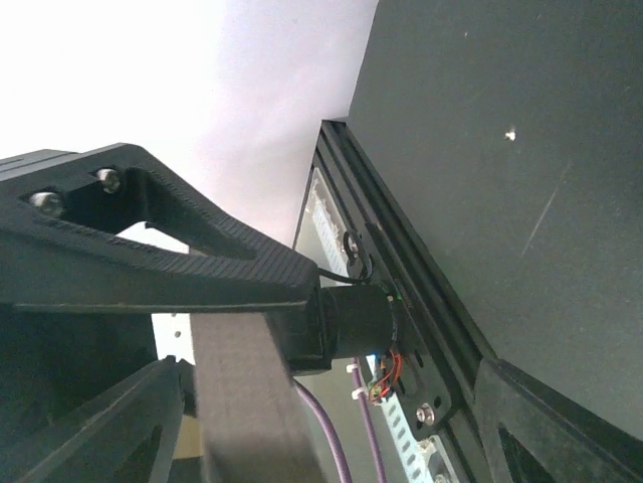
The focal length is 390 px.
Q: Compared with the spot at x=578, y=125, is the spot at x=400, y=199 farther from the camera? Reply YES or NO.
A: YES
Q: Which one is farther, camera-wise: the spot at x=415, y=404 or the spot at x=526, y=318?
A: the spot at x=415, y=404
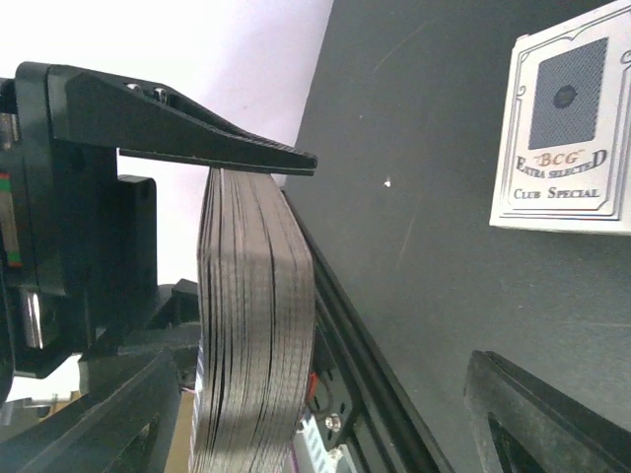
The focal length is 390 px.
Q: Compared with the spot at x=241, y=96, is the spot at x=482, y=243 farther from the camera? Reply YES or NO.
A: NO
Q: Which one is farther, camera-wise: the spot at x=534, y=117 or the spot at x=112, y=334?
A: the spot at x=534, y=117
